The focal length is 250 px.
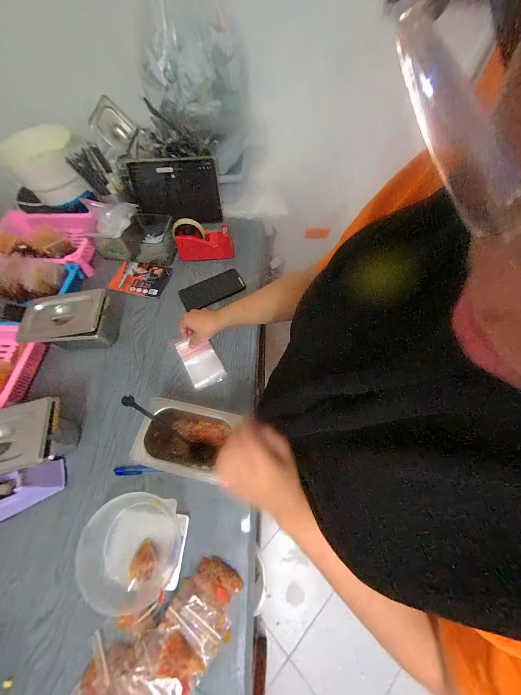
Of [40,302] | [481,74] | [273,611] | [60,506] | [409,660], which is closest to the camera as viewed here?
[481,74]

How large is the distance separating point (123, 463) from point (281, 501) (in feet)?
1.21

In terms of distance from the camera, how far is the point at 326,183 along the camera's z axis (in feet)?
3.05

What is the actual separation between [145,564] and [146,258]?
68.8 cm

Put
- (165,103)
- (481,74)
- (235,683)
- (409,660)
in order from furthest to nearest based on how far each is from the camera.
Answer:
(165,103), (235,683), (409,660), (481,74)

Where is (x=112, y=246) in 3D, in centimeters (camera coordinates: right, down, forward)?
(-40.6, -27.7, 68.2)

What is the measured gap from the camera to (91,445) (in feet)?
1.64

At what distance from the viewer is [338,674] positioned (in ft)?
3.09

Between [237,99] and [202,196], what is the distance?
0.25m

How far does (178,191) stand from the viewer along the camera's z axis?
28.35 inches

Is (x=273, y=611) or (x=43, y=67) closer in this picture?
(x=43, y=67)

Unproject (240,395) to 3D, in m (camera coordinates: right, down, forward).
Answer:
(-0.044, 0.107, 0.549)

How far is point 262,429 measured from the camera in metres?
0.30

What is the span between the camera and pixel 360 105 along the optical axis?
2.470 ft

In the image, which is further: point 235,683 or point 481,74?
point 235,683

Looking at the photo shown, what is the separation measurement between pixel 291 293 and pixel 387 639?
0.44 meters

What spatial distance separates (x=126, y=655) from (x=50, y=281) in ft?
2.44

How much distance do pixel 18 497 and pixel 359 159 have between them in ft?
4.39

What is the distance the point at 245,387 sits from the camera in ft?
1.83

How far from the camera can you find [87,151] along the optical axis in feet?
2.10

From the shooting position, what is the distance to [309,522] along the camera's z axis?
0.852 ft

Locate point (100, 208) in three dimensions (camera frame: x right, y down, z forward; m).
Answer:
(-0.418, -0.363, 0.646)
